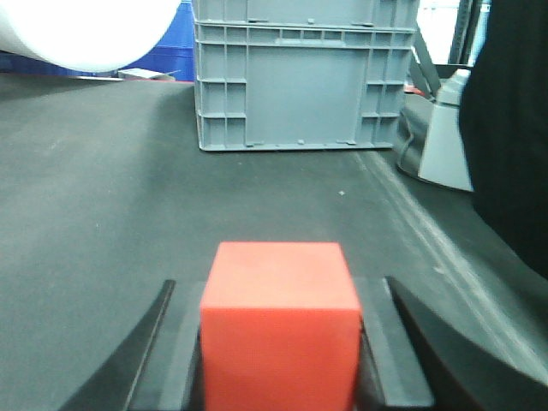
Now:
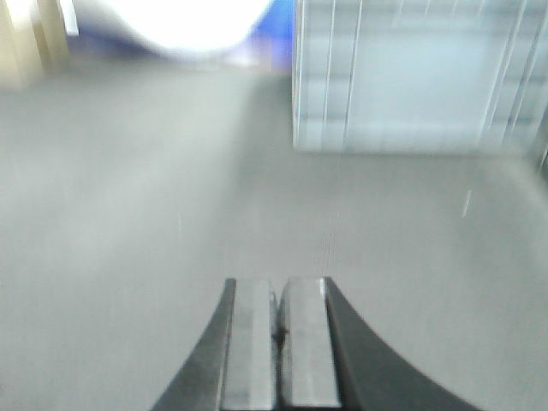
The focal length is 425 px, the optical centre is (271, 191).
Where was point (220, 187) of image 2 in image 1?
[134, 189]
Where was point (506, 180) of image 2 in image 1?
[374, 168]
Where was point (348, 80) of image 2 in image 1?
[243, 91]
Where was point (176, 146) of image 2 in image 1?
[87, 156]
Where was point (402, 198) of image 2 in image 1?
[294, 187]
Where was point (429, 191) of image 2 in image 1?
[316, 180]
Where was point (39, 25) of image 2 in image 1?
out of view
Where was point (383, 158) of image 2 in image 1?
[278, 157]
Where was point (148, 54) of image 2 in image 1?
[46, 71]
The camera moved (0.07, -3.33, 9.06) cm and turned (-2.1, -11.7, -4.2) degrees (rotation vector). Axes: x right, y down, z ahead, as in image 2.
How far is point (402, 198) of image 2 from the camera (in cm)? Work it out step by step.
Match in image 1: (294, 187)
Lens distortion: small
With the camera's turn undone = (294, 187) rotated by (2.1, 11.7, 4.2) degrees = (384, 176)
Parallax in y = 176 - 198 = -22 px
Pixels from centre = 176 - 191 = -15 px
Depth = (focal length * move down - pixels from centre * move ahead) / parallax = (425 * (-3.33) - (-15) * 9.06) / (-22) = (-1415.25 - (-135.9)) / (-22) = -1279.35 / (-22) = 58.2 cm
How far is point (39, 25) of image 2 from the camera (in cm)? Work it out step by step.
Match in image 1: out of view, so can't triangulate
Depth ≈ 105.2 cm
